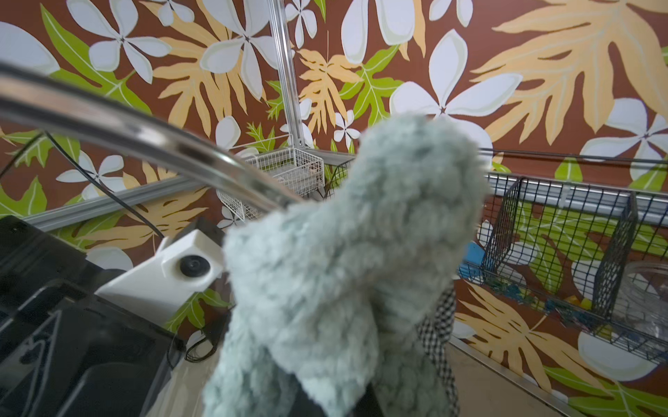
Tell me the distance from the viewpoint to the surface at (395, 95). Relative to the camera, the surface at (395, 95) sits at a depth of 493 mm.
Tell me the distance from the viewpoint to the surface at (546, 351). Relative to the camera, the surface at (546, 351) sits at a depth of 451 mm.
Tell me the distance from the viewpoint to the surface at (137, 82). Relative to the camera, the surface at (137, 82) sits at a depth of 497 mm.
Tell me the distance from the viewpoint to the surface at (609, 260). Relative to the camera, the surface at (609, 260) sits at a depth of 320 mm.
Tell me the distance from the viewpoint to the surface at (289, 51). Relative to the camera, the surface at (289, 51) sits at a depth of 686 mm.
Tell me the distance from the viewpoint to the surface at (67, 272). Relative to the camera, the surface at (67, 272) sits at a depth of 195 mm.
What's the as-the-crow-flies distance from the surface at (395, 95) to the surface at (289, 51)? The surface at (395, 95) and the surface at (289, 51) sit about 383 mm from each other.
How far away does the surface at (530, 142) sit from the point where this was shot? The depth of the surface at (530, 142) is 359 mm.
